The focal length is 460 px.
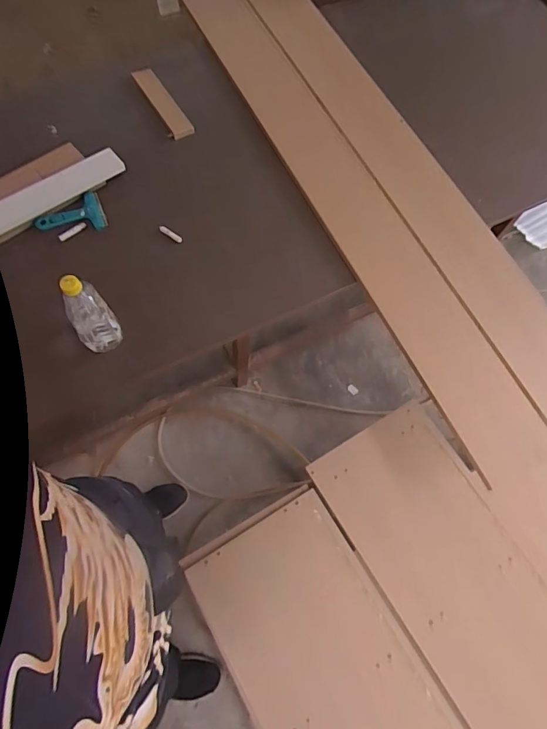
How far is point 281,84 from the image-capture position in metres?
1.35

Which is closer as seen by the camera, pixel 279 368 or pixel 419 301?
pixel 419 301

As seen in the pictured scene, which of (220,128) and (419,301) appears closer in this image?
(220,128)

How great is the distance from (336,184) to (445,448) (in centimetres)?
79.9

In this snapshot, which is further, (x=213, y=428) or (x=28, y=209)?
(x=213, y=428)

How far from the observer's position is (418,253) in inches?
52.93

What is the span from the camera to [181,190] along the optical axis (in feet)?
3.36

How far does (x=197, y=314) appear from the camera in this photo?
92.4 cm

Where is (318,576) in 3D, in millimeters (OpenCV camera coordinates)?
(100, 466, 1008)

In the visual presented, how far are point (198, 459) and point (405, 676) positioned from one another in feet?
2.57

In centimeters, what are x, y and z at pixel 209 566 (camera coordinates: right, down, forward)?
(-14.2, 44.6, 101.1)

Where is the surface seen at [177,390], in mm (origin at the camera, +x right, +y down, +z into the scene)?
(-288, 78, 1373)

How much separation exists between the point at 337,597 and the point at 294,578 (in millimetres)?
99

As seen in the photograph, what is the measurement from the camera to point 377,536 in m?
1.04

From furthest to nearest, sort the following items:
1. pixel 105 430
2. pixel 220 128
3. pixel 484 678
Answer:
1. pixel 105 430
2. pixel 220 128
3. pixel 484 678

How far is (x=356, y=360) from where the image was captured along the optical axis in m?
1.58

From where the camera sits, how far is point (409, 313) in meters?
1.43

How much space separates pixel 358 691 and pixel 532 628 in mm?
396

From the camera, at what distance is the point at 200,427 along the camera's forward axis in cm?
145.6

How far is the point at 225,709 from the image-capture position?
1.20m

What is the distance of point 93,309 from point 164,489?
2.353ft

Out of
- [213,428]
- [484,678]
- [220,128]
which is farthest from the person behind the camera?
[213,428]

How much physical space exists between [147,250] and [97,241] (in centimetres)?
11.0
